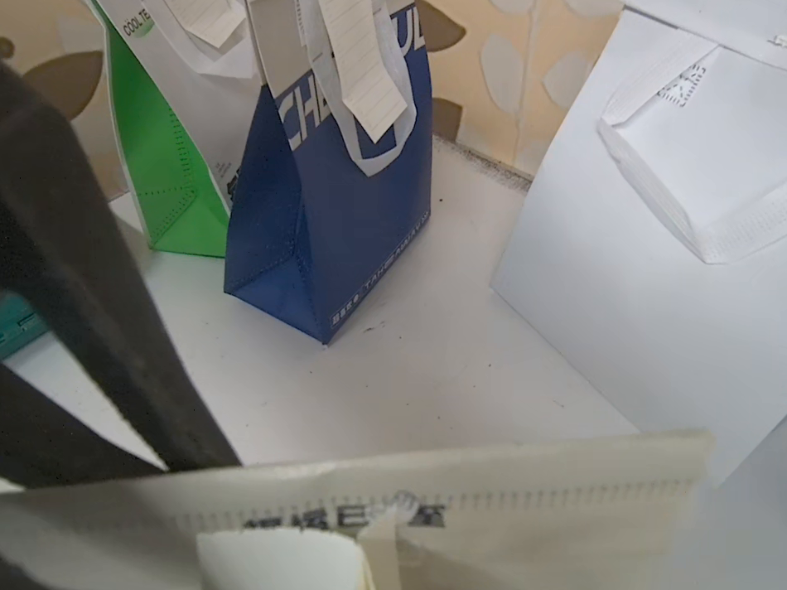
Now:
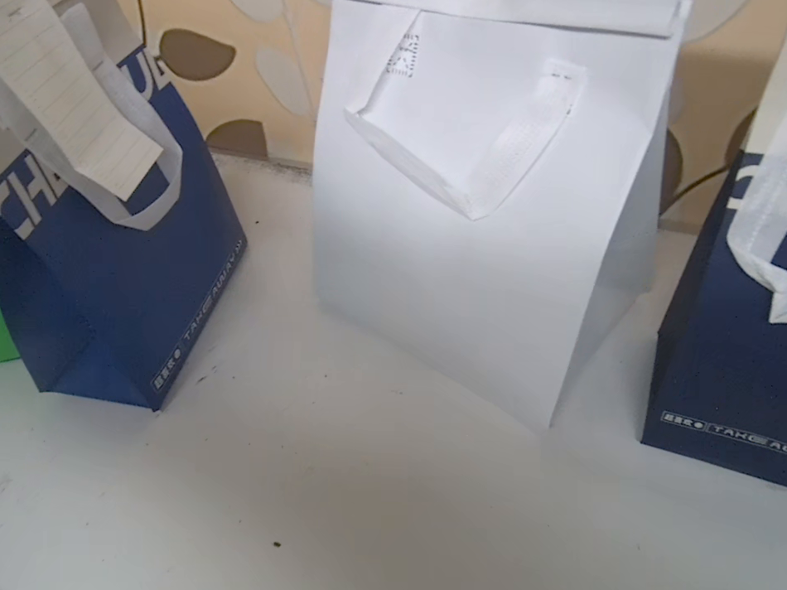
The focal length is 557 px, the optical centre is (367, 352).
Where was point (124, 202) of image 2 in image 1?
[366, 144]
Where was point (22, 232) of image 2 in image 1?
[293, 143]
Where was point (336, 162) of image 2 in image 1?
[568, 166]
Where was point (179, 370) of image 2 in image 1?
[351, 314]
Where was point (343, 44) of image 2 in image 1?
[619, 55]
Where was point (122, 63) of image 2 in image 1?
[394, 15]
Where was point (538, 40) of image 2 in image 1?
out of view
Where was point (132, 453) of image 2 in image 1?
[291, 376]
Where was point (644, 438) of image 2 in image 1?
out of view
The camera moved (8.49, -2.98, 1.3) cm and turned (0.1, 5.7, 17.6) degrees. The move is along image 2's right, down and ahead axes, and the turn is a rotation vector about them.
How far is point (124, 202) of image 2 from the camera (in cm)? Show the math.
In image 1: (366, 144)
Lens distortion: small, but non-square pixels can throw off triangulation
Depth by eye ~ 37.8 cm
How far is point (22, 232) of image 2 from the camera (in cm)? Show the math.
In image 1: (293, 143)
Lens distortion: small, but non-square pixels can throw off triangulation
Depth by eye ~ 31.6 cm
